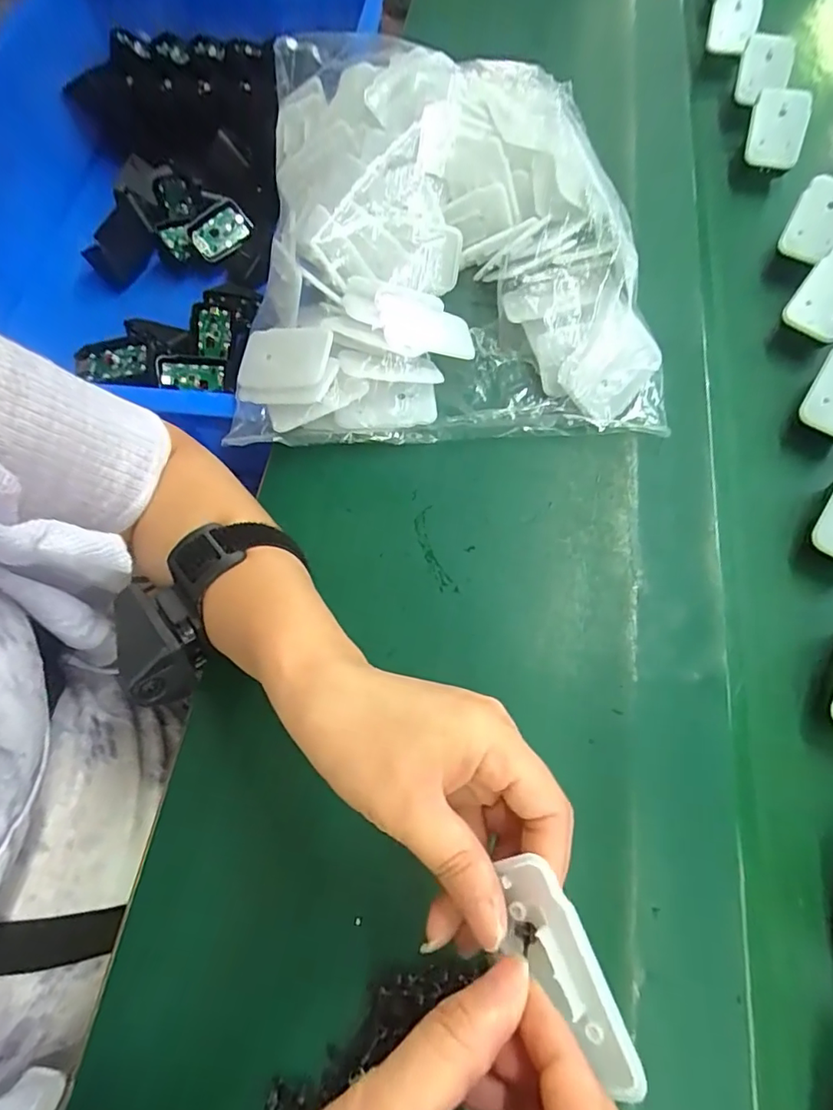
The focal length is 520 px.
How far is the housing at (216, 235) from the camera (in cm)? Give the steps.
Edge pixels: (196, 253), (243, 213)
Physical span ≈ 7.0 cm
Span in the image = sqrt((243 - 196)^2 + (253 - 213)^2) = 62 px
Distance from the camera = focal length * physical span / span in the image = 520 * 7.0 / 62 = 58.7 cm
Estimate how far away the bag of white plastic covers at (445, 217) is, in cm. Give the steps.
Edge pixels: (236, 381), (663, 378)
Physical span ≈ 31.6 cm
Span in the image = sqrt((663 - 236)^2 + (381 - 378)^2) = 427 px
Distance from the camera = focal length * physical span / span in the image = 520 * 31.6 / 427 = 38.5 cm
